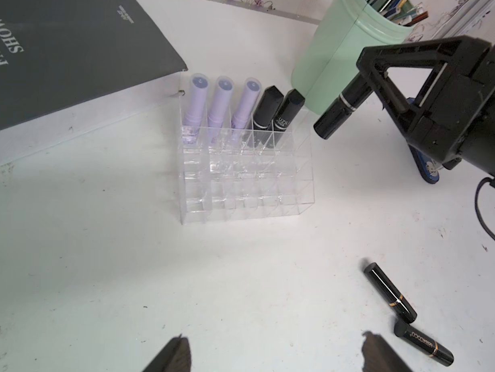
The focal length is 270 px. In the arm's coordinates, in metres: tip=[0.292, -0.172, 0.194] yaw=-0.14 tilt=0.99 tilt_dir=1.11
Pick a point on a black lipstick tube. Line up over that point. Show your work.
Black lipstick tube: pixel (400, 304)
Where the gripper would land: (190, 340)
Offset right in the picture ≈ 0.246 m
Offset up in the picture ≈ 0.035 m
Picture right, in the arm's axes = (cos(yaw), sin(yaw)) = (cos(-0.14), sin(-0.14)) = (0.990, -0.140)
Picture up, in the arm's axes = (-sin(yaw), cos(yaw)) = (0.140, 0.990)
Move = offset right × picture right + offset up × picture up = 0.246 × (0.990, -0.140) + 0.035 × (0.140, 0.990) = (0.248, 0.000) m
Target = tip + move = (0.292, -0.172) + (0.248, 0.000) = (0.540, -0.172) m
Distance to move = √(0.248² + 0.000²) = 0.248 m
Lined up before the move (within 0.02 m)? 0.248 ≥ 0.02, so no
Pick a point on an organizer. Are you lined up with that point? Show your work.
Organizer: pixel (244, 189)
Where the gripper would land: (190, 340)
Offset right in the picture ≈ 0.043 m
Offset up in the picture ≈ 0.153 m
Picture right, in the arm's axes = (cos(yaw), sin(yaw)) = (cos(-0.14), sin(-0.14)) = (0.990, -0.140)
Picture up, in the arm's axes = (-sin(yaw), cos(yaw)) = (0.140, 0.990)
Move = offset right × picture right + offset up × picture up = 0.043 × (0.990, -0.140) + 0.153 × (0.140, 0.990) = (0.064, 0.145) m
Target = tip + move = (0.292, -0.172) + (0.064, 0.145) = (0.356, -0.027) m
Distance to move = √(0.064² + 0.145²) = 0.158 m
Lined up (within 0.02 m)? 0.158 ≥ 0.02, so no
